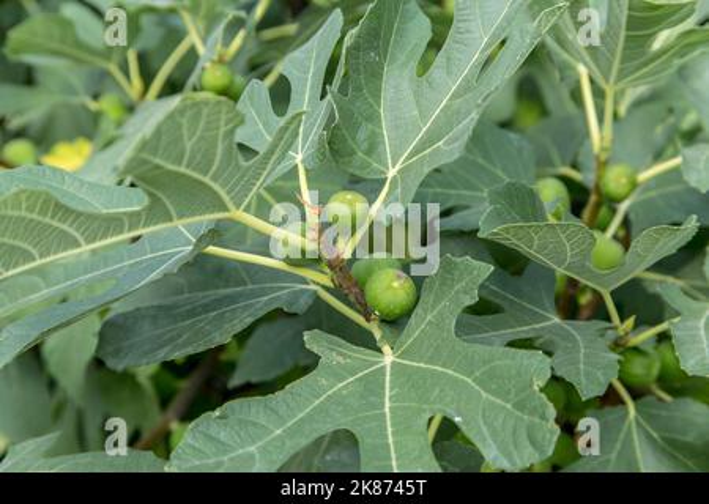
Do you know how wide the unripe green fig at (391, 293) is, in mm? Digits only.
23

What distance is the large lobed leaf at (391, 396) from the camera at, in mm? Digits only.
813

